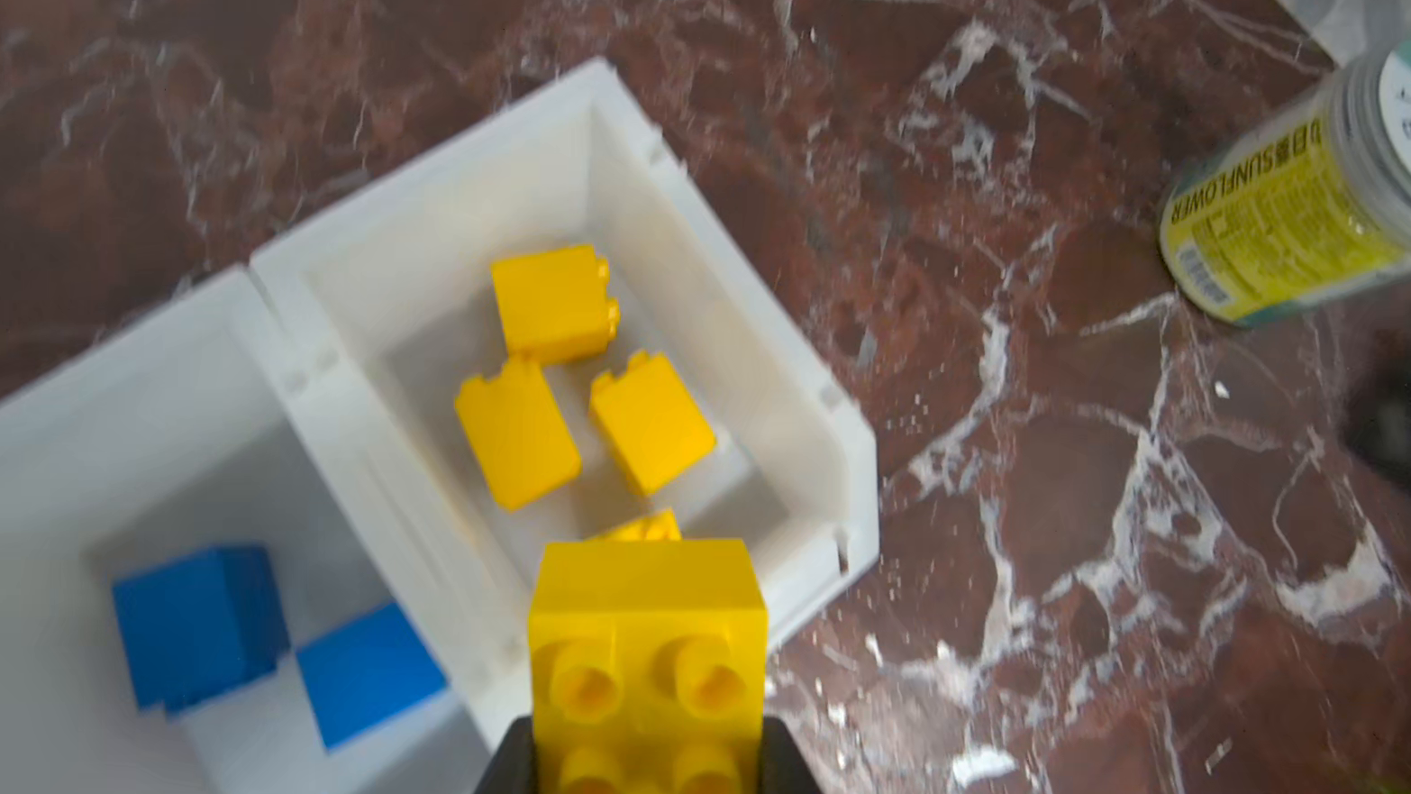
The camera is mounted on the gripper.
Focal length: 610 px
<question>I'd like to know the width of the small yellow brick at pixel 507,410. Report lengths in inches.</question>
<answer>About 1.2in across.</answer>
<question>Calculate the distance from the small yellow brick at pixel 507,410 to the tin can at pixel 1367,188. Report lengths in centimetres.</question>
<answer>The distance is about 32.3cm.</answer>
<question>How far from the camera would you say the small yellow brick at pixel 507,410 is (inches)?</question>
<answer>Its depth is about 8.4in.</answer>
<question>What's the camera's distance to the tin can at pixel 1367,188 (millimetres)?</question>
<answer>That's 223mm.</answer>
